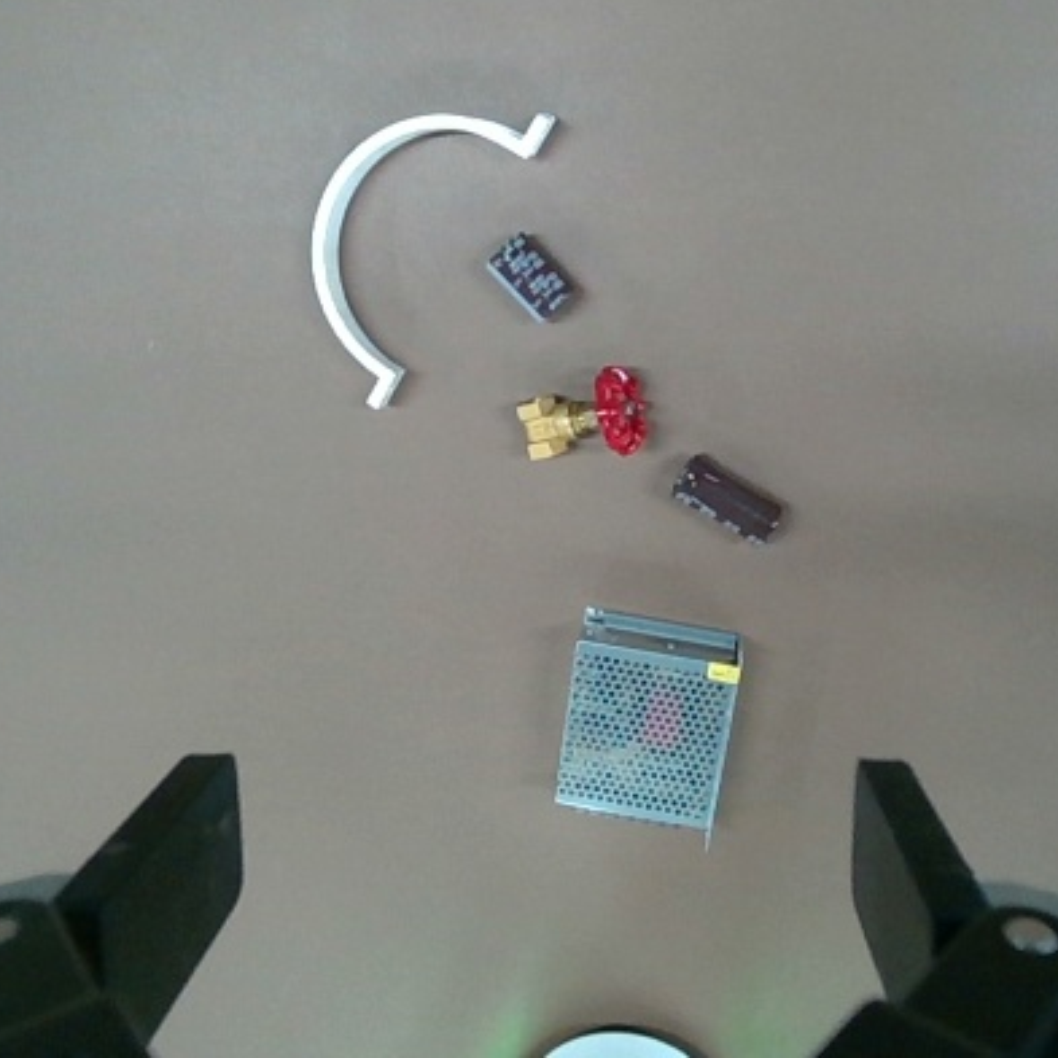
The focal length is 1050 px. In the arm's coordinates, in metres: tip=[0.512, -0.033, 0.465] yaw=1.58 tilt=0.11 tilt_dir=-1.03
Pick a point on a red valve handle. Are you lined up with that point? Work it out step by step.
Red valve handle: at (623, 424)
Spot straight below the gripper: (669, 413)
Error right in the image ≈ -0.025 m
Error up in the image ≈ 0.000 m
Image right, in the arm's axes = (cos(yaw), sin(yaw)) = (cos(1.58), sin(1.58)) = (-0.009, 1.000)
Image up, in the arm's axes = (-sin(yaw), cos(yaw)) = (-1.000, -0.009)
Move = error right × image right + error up × image up = -0.025 × (-0.009, 1.000) + 0.000 × (-1.000, -0.009) = (0.000, -0.025) m
New position = tip + move = (0.512, -0.033) + (0.000, -0.025) = (0.512, -0.058) m
Distance to move = √(0.000² + (-0.025)²) = 0.025 m
Lined up (within 0.02 m)? 0.025 ≥ 0.02, so no
